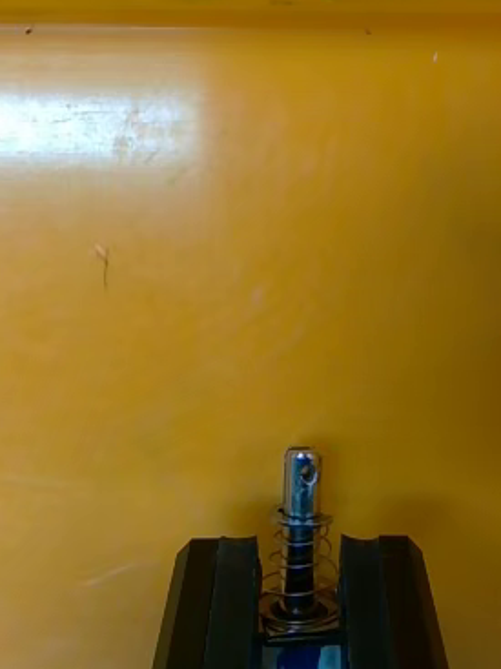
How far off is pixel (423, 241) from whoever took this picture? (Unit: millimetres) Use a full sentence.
The camera sees pixel (423, 241) at a depth of 112 millimetres.
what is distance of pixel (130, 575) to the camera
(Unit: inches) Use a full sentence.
Seen from the camera, pixel (130, 575) lies at a depth of 4.9 inches.
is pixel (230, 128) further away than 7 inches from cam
nope
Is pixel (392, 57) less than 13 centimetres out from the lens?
yep
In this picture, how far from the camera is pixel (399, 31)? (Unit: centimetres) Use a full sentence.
Along the camera's viewing axis, pixel (399, 31) is 10.5 centimetres out.
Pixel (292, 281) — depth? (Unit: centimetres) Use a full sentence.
From the lens, pixel (292, 281) is about 11.4 centimetres away.
